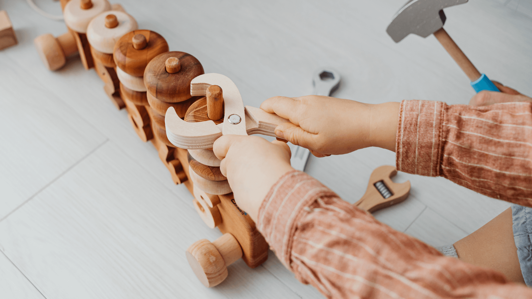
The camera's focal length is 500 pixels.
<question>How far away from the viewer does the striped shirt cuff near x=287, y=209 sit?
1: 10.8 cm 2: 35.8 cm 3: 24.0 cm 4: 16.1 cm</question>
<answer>2: 35.8 cm</answer>
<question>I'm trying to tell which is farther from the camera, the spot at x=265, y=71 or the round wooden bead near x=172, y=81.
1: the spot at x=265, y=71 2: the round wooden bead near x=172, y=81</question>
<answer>1: the spot at x=265, y=71</answer>
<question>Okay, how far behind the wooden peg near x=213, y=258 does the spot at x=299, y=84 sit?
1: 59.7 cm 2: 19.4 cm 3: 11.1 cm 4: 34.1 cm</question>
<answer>2: 19.4 cm</answer>
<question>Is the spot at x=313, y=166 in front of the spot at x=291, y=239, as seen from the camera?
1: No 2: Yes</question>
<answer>1: No</answer>
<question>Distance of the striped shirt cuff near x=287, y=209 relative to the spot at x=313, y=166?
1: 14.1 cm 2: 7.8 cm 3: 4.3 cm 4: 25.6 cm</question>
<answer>4: 25.6 cm</answer>
